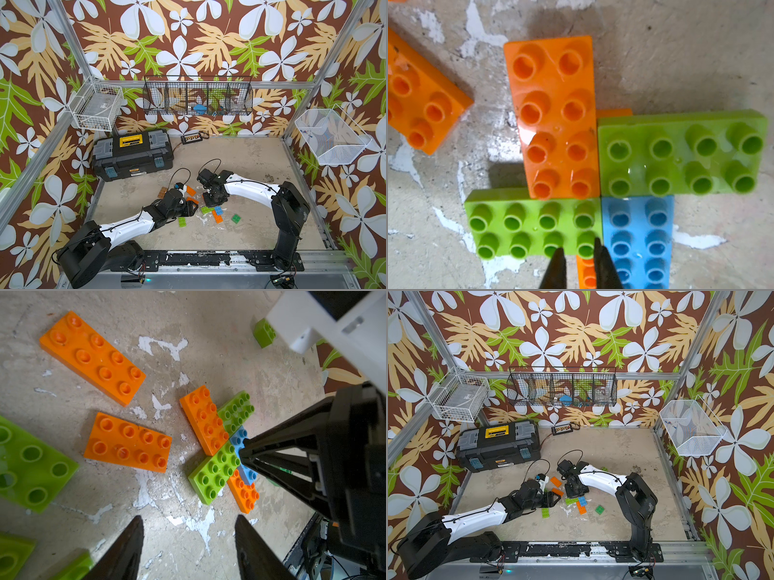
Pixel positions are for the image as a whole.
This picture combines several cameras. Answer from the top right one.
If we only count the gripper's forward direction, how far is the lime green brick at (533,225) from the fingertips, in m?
0.021 m.
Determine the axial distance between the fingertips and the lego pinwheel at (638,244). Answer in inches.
0.7 in.
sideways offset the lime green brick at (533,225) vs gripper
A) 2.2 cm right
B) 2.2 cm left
B
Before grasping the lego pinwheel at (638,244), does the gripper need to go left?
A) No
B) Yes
A
